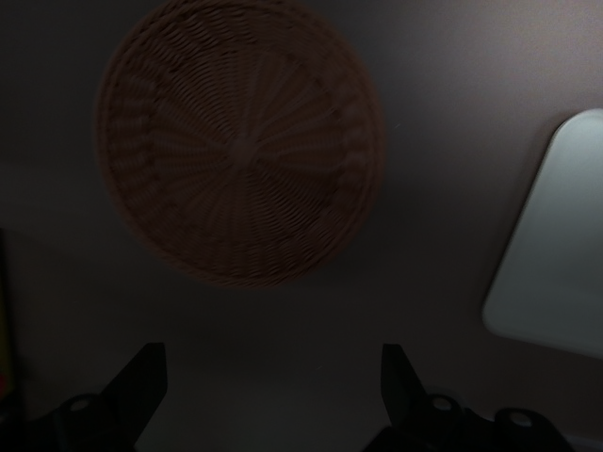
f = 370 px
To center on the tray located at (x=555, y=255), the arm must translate right.
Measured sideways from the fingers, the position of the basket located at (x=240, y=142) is 6 centimetres to the left.
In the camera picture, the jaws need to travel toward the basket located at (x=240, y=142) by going up.
